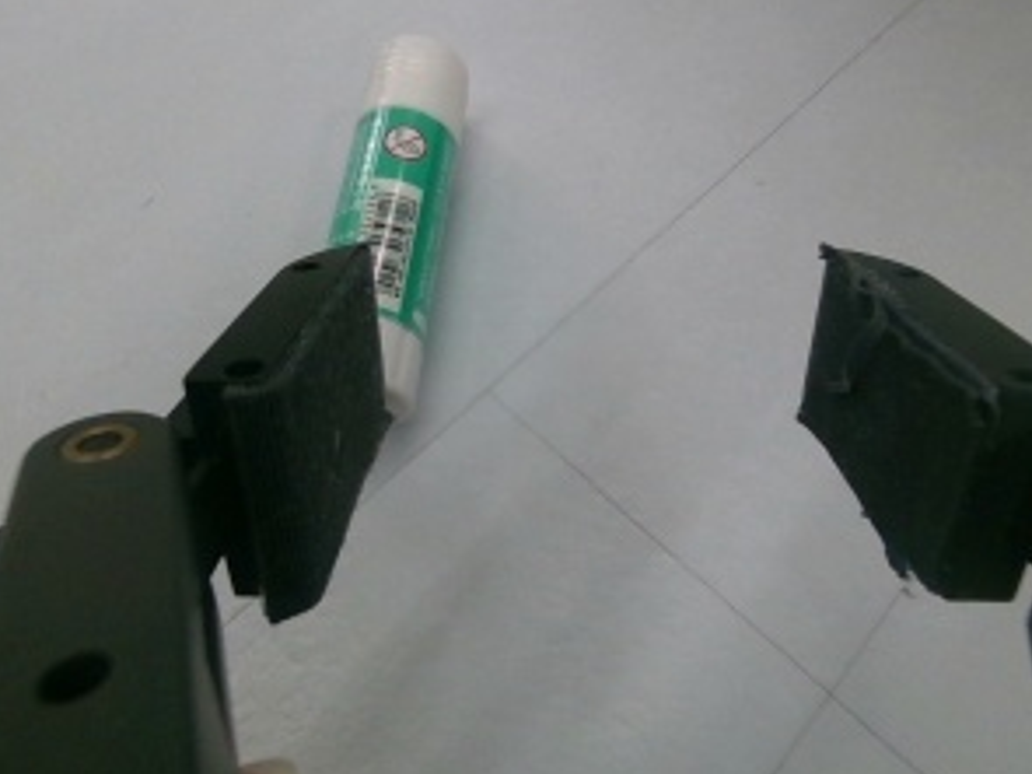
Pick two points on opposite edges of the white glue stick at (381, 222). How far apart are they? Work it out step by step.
Physical span ≈ 2.3 cm
Edges: (337, 215), (443, 233)
Span in pixels = sqrt((443 - 337)^2 + (233 - 215)^2) = 108 px
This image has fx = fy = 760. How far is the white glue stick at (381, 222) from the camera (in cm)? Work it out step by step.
Depth = focal length * physical span / span in pixels = 760 * 2.3 / 108 = 16.2 cm
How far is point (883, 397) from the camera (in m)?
0.091
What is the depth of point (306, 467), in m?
0.085
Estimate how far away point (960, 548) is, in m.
0.080
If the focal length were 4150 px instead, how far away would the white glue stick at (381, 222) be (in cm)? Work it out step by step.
Depth = focal length * physical span / span in pixels = 4150 * 2.3 / 108 = 88.4 cm
